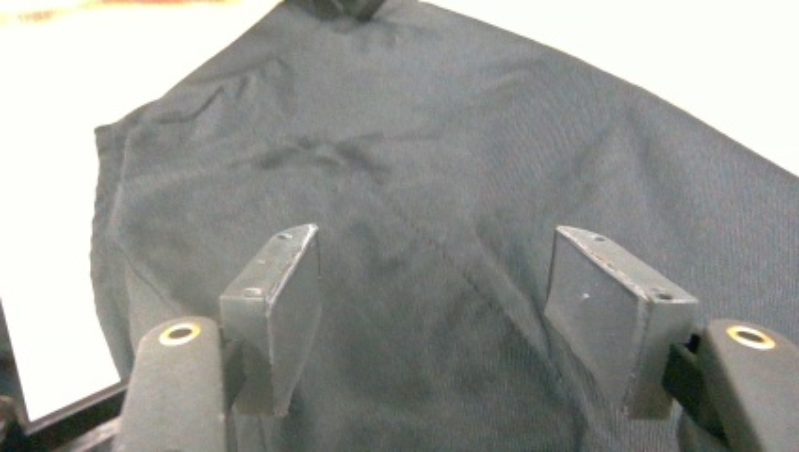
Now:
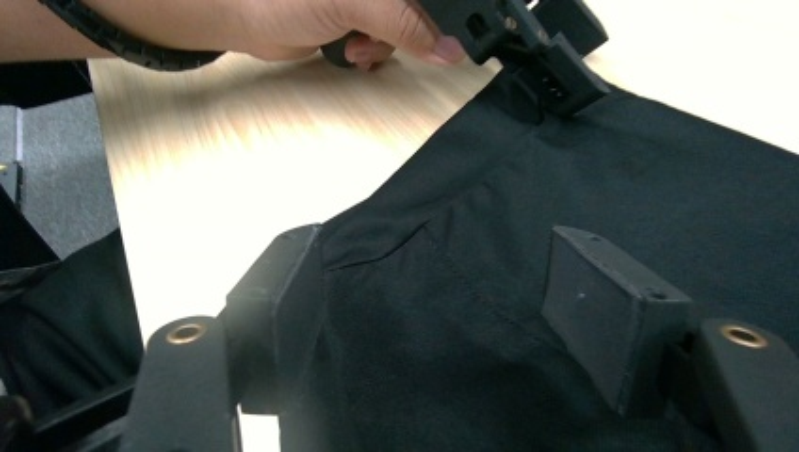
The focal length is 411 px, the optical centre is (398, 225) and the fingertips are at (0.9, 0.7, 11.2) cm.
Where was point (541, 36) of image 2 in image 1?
out of view
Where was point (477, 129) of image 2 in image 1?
[281, 23]
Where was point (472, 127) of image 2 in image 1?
[276, 21]
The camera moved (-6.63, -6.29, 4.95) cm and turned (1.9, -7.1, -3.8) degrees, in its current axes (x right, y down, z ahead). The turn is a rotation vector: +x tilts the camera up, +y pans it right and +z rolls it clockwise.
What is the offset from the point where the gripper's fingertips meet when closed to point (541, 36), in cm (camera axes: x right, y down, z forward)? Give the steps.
Same point in image 1: out of view, so can't triangulate
Depth by eye ≈ 17.0 cm
Right of the camera = (x - centre x) · depth / focal length = (541 - 398) · 17.0 / 411 = 5.9 cm
Down from the camera = (y - centre y) · depth / focal length = (36 - 225) · 17.0 / 411 = -7.8 cm
Offset = (right, down, depth) - fingertips = (5.9, -7.8, 17.0) - (0.9, 0.7, 11.2) = (5.0, -8.5, 5.8) cm
Between the fingers? no
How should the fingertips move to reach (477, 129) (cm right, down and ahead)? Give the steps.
Same point in image 1: (281, 23)
Lens distortion: small
Corrected for the turn = (281, 23) rotated by (-1.9, 7.1, 3.8) degrees = (348, 39)
Disparity in x = 348 - 477 = -129 px
Pixels from centre = 348 - 398 = -50 px
Depth = (focal length · move right - pixels from centre · move ahead) / disparity = (411 · (-6.63) - (-50) · 4.95) / (-129) = (-2724.93 - (-247.5)) / (-129) = -2477.43 / (-129) = 19.2 cm
Right of the camera = (x - centre x) · depth / focal length = (477 - 398) · 19.2 / 411 = 3.7 cm
Down from the camera = (y - centre y) · depth / focal length = (129 - 225) · 19.2 / 411 = -4.5 cm
Offset = (right, down, depth) - fingertips = (3.7, -4.5, 19.2) - (0.9, 0.7, 11.2) = (2.8, -5.2, 8.0) cm
Between the fingers? no
